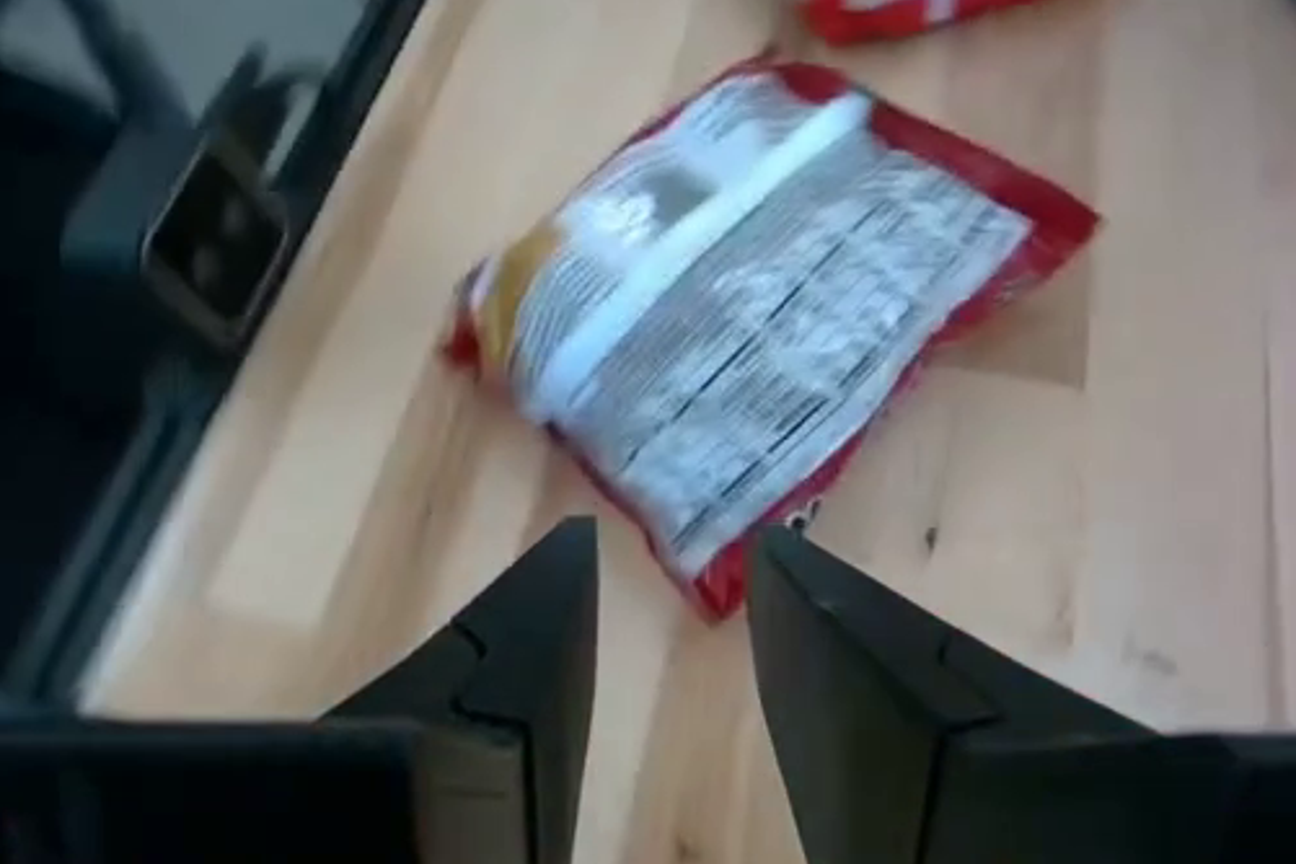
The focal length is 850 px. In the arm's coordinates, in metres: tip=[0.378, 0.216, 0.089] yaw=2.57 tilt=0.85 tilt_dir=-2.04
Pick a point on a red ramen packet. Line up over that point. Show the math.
Red ramen packet: at (704, 322)
Where the gripper would land: (693, 688)
Gap right in the picture ~ 0.007 m
Gap up in the picture ~ 0.072 m
Picture right, in the arm's axes = (cos(yaw), sin(yaw)) = (cos(2.57), sin(2.57)) = (-0.841, 0.541)
Picture up, in the arm's axes = (-sin(yaw), cos(yaw)) = (-0.541, -0.841)
Move = gap right * picture right + gap up * picture up = 0.007 * (-0.841, 0.541) + 0.072 * (-0.541, -0.841) = (-0.045, -0.057) m
Target = tip + move = (0.378, 0.216) + (-0.045, -0.057) = (0.333, 0.159) m
Distance to move = sqrt((-0.045)**2 + (-0.057)**2) = 0.073 m
Already lined up (within 0.02 m)? 0.073 >= 0.02, so no
